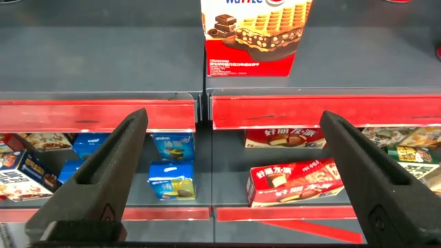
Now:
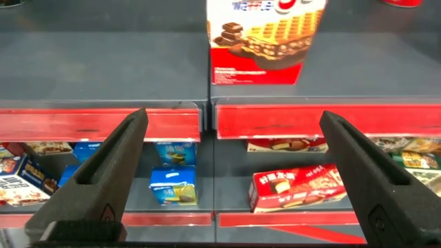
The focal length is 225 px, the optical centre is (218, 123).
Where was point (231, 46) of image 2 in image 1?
[224, 38]
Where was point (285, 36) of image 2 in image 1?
[277, 27]
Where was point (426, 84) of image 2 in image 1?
[416, 76]
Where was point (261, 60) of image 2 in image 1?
[254, 52]
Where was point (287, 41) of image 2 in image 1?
[279, 33]
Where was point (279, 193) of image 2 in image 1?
[276, 187]
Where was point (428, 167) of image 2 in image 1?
[422, 160]
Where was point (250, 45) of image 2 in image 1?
[243, 36]
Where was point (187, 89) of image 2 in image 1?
[183, 81]
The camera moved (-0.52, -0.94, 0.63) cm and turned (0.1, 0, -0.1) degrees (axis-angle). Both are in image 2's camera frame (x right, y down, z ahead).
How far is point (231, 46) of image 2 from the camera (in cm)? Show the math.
Same point in image 1: (224, 38)
Lens distortion: small
Without the rotation = (224, 38) rotated by (-0.1, 0, 0.1) degrees = (224, 38)
Disparity in y = 38 - 46 = -8 px, too small to triangulate
Estimated depth ~ 20.6 cm
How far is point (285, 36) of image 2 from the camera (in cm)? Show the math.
Same point in image 1: (277, 27)
Lens distortion: small
Without the rotation = (277, 27) rotated by (-0.1, 0, 0.1) degrees = (277, 28)
Disparity in x = 277 - 285 = -8 px, too small to triangulate
Estimated depth ~ 19.6 cm
